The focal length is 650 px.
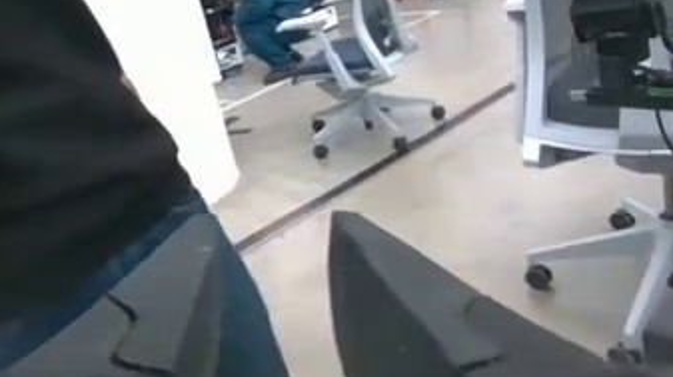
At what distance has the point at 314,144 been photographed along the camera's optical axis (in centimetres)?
330.3

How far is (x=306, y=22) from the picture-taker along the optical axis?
292.2 centimetres

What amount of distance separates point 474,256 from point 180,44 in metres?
1.476

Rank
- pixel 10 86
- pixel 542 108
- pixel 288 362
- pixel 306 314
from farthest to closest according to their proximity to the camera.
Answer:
pixel 306 314
pixel 288 362
pixel 542 108
pixel 10 86

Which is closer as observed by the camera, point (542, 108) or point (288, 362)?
point (542, 108)

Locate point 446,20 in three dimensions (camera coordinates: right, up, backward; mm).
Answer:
(832, 1316, -5184)

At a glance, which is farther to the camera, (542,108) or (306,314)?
(306,314)

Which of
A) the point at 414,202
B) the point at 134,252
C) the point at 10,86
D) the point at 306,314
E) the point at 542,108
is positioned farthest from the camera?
the point at 414,202

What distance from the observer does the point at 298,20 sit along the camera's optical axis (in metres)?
2.936

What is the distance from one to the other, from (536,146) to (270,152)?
1.966 m

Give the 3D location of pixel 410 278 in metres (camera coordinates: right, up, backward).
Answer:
(0.009, -0.011, -0.084)

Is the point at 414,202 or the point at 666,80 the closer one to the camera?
the point at 666,80

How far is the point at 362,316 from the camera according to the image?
9.1 centimetres

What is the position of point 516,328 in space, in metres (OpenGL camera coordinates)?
(0.018, -0.014, -0.073)

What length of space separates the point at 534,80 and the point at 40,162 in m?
1.318

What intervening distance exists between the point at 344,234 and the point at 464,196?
247.3cm

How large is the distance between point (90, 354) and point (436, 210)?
8.036ft

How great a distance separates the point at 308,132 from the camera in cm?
351.8

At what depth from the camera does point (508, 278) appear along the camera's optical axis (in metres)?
2.017

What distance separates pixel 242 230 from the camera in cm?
263.6

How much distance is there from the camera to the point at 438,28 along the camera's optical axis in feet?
16.314

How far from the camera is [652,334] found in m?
0.422

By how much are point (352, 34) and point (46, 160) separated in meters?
2.543
